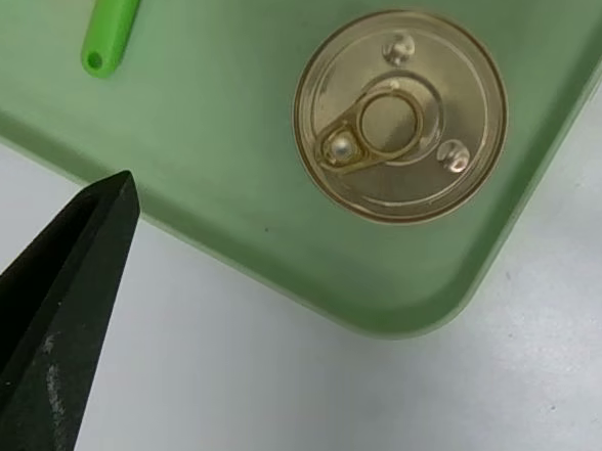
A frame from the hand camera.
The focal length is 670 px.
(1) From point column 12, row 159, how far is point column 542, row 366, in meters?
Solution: roughly 0.225m
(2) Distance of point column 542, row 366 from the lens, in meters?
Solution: roughly 0.248m
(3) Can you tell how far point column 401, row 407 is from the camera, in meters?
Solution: roughly 0.261m
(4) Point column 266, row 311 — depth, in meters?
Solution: roughly 0.267m
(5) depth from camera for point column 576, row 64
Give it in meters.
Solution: roughly 0.226m
